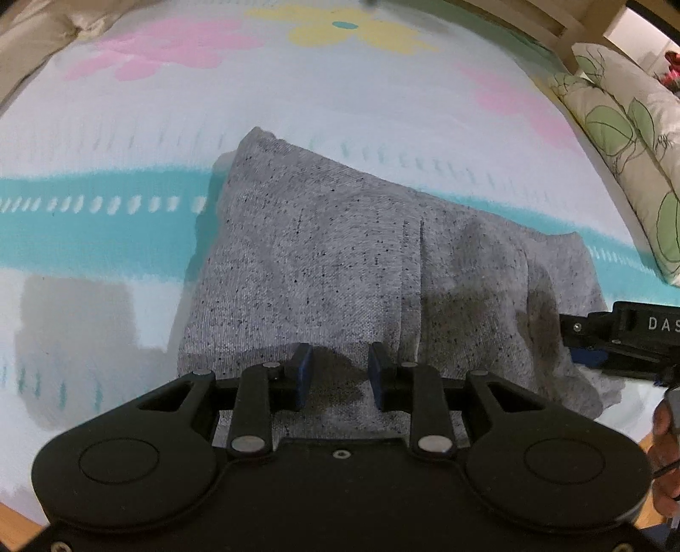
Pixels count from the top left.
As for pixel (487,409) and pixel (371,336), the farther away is pixel (371,336).
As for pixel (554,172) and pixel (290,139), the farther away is pixel (554,172).
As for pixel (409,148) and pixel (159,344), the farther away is pixel (409,148).
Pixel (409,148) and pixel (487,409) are 29 cm apart.
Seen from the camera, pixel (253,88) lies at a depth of 29 cm.
